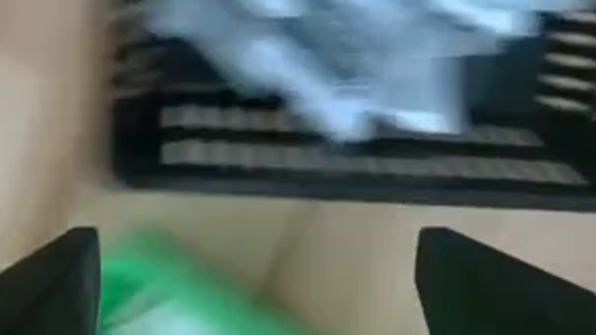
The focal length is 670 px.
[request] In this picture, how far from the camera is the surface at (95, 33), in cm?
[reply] 20.0 centimetres
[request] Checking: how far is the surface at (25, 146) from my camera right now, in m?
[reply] 0.206 metres
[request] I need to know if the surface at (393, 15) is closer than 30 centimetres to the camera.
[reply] yep
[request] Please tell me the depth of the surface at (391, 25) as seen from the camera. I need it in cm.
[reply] 18.6 centimetres
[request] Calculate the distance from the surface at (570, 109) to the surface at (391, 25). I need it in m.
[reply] 0.070 metres
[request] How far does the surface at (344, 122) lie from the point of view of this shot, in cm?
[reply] 19.9 centimetres
